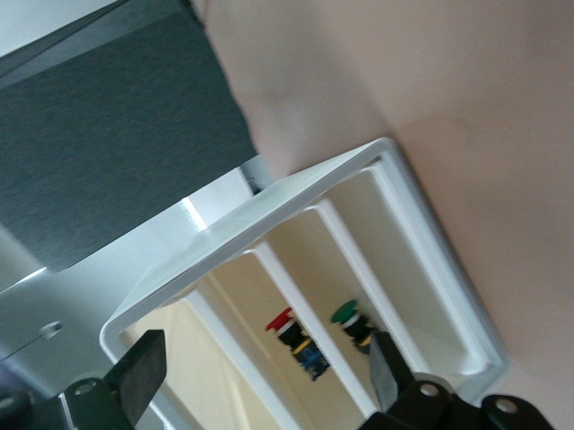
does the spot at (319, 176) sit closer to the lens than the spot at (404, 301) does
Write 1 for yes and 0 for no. 1
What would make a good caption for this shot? A divided white tray with two color-capped parts, seen from above a robot's gripper.
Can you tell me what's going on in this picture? A robot gripper hovers over a white tray with long compartments, two of which hold small black electrical-looking parts, one with a red cap and one with a green cap.
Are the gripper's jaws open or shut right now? The gripper is open, with its two black fingers spread well apart.
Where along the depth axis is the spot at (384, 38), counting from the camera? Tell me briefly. The camera is 26.3 centimetres from the spot at (384, 38).
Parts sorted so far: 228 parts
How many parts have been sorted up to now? So far, 228 parts have been sorted.
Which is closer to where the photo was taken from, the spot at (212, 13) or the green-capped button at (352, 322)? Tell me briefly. That would be the green-capped button at (352, 322).
